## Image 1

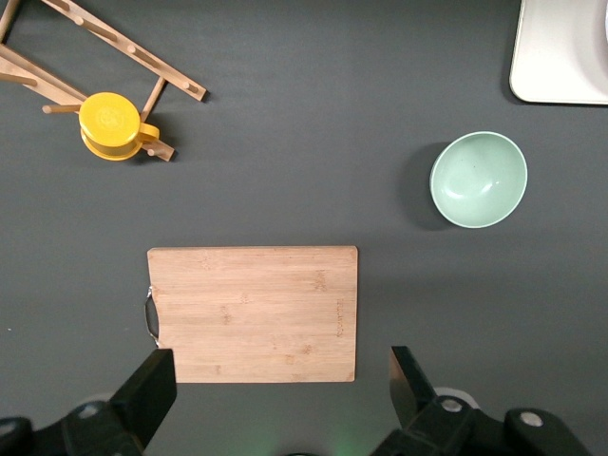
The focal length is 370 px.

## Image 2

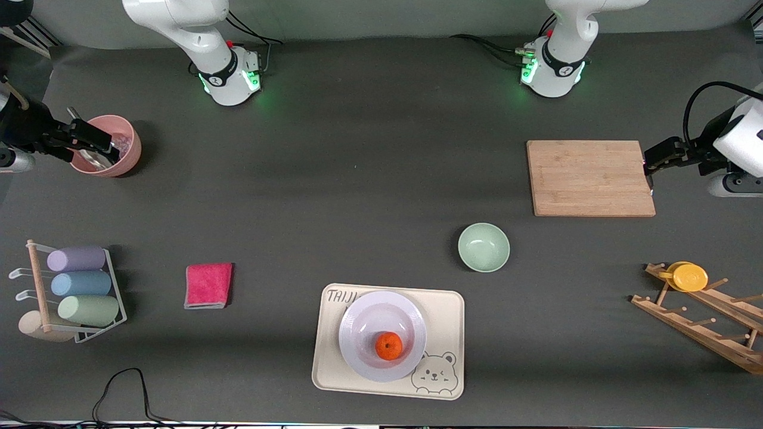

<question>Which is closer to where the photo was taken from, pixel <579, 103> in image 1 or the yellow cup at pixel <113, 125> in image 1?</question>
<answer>the yellow cup at pixel <113, 125> in image 1</answer>
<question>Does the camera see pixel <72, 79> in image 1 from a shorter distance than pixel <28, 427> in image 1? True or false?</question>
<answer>false</answer>
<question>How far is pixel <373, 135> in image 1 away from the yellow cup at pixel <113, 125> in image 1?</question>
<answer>approximately 0.352 meters</answer>
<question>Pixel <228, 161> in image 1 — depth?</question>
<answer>approximately 0.560 meters</answer>
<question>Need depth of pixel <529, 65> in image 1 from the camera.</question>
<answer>approximately 0.525 meters</answer>
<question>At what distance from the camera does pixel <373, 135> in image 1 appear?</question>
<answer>approximately 0.550 meters</answer>
